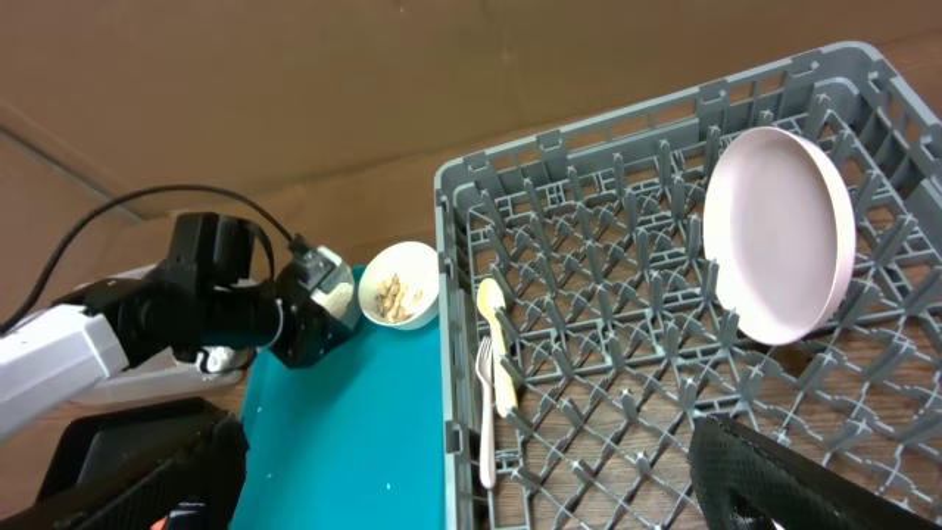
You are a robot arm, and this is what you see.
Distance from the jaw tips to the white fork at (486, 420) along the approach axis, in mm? 315 mm
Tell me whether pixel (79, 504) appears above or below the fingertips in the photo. below
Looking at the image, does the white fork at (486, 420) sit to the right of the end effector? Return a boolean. true
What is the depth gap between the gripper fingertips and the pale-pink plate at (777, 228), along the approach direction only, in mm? 320 mm
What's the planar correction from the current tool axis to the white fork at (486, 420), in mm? 18 mm right, 286 mm down
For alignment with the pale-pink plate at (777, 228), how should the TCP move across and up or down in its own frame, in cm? 27.0 cm right, 7.4 cm down
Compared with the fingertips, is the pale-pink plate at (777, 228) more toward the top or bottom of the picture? top
